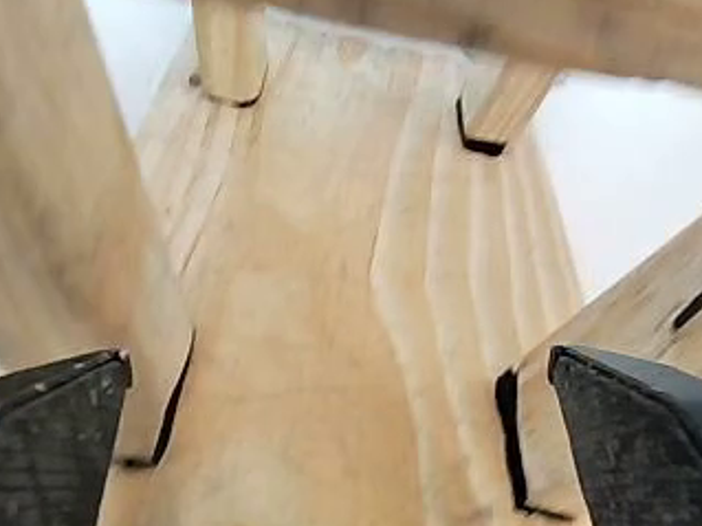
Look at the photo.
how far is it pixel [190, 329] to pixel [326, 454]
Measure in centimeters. Around 4.4cm.
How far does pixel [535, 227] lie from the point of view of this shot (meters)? 0.227m from the camera.
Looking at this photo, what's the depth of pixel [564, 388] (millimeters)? About 92mm from the camera.
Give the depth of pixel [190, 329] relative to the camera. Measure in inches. Close to 6.0in.
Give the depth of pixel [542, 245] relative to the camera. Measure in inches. I'd say 8.7in.
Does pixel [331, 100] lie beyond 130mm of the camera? yes
